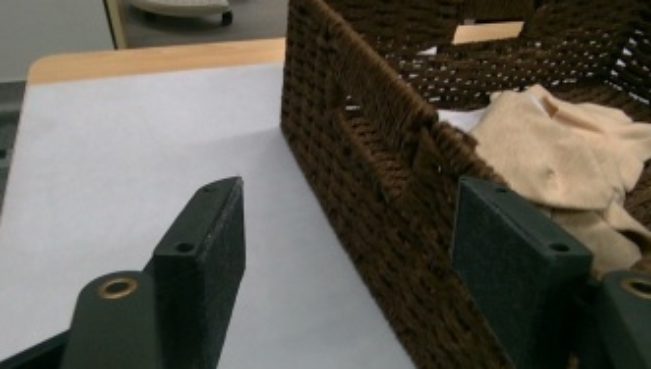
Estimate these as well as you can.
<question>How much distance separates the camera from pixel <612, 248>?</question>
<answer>approximately 264 mm</answer>
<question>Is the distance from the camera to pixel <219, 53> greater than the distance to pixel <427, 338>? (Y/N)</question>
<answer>Y</answer>
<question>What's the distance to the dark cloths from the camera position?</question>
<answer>dark cloths not found</answer>
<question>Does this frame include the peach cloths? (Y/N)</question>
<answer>Y</answer>
